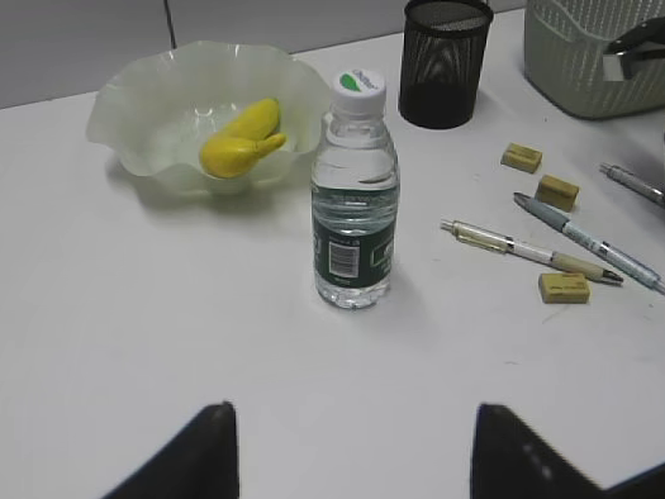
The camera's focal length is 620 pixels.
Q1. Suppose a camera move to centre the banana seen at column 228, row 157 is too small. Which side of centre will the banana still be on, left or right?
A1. Left.

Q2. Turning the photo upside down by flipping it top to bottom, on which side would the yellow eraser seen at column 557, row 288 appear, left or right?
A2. Right.

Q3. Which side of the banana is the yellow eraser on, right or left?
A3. Right.

